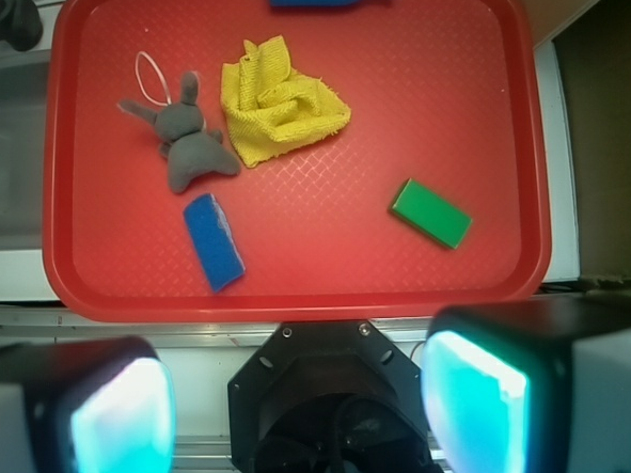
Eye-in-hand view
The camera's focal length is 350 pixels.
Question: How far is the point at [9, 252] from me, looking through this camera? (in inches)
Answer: 11.6

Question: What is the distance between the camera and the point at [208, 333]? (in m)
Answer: 0.292

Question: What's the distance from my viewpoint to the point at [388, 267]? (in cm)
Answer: 29.8

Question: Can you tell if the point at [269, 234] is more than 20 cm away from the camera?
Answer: yes

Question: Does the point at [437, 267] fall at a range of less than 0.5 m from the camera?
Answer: yes

